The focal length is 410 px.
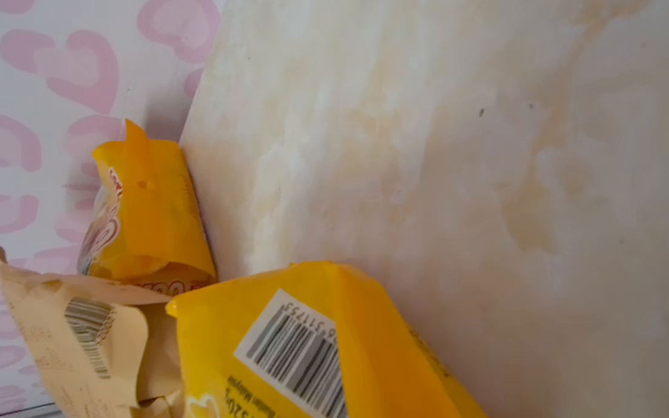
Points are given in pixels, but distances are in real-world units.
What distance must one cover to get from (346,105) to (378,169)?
0.119ft

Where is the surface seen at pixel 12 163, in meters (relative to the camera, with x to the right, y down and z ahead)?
(-0.281, -0.037, 0.379)

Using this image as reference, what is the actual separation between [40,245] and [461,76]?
49.7cm

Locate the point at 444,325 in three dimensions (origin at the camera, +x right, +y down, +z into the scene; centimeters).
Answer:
(3.9, 3.8, 13.9)

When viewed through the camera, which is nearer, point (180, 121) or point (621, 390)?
point (621, 390)

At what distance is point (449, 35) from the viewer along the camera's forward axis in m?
0.141

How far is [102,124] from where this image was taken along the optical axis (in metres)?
0.381

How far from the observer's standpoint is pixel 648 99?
3.69 inches

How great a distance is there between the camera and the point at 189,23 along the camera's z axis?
1.107 feet

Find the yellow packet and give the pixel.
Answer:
(279, 405)

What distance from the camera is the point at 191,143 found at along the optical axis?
34.7 centimetres

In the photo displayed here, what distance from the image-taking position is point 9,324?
0.552 metres

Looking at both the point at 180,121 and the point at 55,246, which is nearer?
the point at 180,121

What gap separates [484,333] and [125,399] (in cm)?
19.0

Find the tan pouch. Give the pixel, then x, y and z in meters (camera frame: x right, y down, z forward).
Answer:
(77, 343), at (-0.143, 0.071, 0.234)

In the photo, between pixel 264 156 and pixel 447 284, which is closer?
pixel 447 284

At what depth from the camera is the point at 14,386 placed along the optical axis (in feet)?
2.246

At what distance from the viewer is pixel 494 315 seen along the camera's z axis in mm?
124
